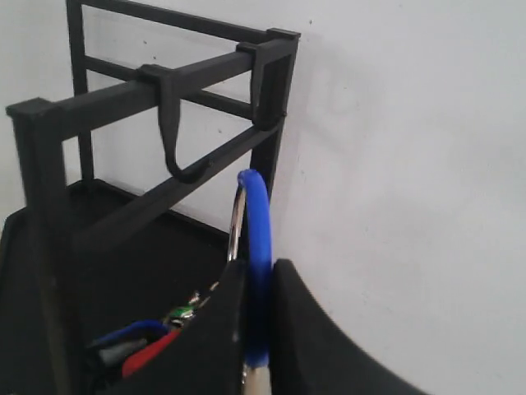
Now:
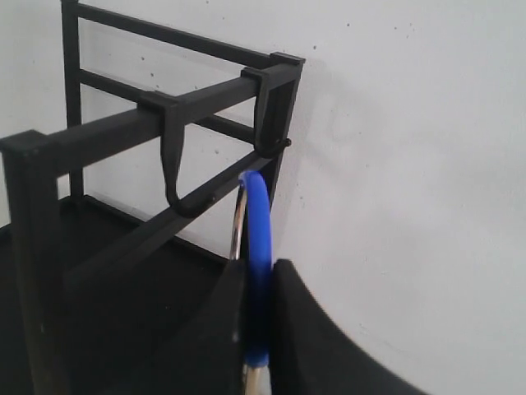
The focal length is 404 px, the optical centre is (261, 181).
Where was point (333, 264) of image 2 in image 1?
[335, 236]
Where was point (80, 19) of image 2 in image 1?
[84, 6]
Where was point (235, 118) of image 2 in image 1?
[233, 96]
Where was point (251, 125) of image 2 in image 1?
[248, 101]
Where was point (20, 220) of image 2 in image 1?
[31, 179]
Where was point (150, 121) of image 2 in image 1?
[147, 91]
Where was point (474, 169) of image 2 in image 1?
[469, 136]
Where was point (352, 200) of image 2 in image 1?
[352, 172]
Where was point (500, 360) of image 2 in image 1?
[500, 324]
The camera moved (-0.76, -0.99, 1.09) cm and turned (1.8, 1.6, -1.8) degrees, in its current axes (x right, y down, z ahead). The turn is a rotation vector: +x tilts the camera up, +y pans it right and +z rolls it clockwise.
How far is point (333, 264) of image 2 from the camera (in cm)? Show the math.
Match in image 1: (335, 236)
Lens distortion: small
Without the rotation = (335, 236) rotated by (-1.8, -1.6, 1.8) degrees = (322, 251)
Parallax in y = 251 − 264 = -13 px
Pixels from centre = 251 − 181 = 70 px
Depth = (focal length × move down − pixels from centre × move ahead) ÷ parallax = (404 × (-0.99) − 70 × 1.09) ÷ (-13) = (-399.96 − 76.3) ÷ (-13) = -476.26 ÷ (-13) = 36.6 cm
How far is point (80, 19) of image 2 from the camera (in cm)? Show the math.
Match in image 1: (84, 6)
Lens distortion: small
Without the rotation = (84, 6) rotated by (-1.8, -1.6, 1.8) degrees = (78, 13)
Parallax in y = 13 − 19 = -6 px, too small to triangulate
Depth by eye ≈ 37.9 cm
